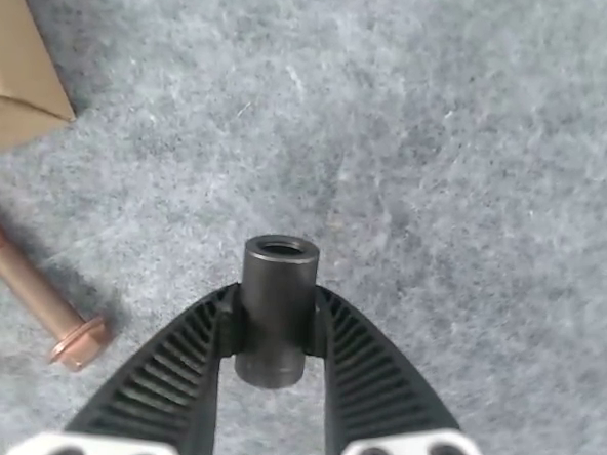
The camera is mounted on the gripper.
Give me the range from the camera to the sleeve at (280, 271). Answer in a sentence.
The camera is 115 mm from the sleeve at (280, 271).
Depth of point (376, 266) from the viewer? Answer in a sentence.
Point (376, 266) sits about 152 mm away.
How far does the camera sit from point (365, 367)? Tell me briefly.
Close to 97 mm.
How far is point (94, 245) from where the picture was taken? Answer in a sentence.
The camera is 153 mm from point (94, 245).
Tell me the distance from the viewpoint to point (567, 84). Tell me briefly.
About 145 mm from the camera.
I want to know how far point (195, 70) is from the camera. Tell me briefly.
Close to 146 mm.
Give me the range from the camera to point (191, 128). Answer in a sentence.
The depth is 148 mm.
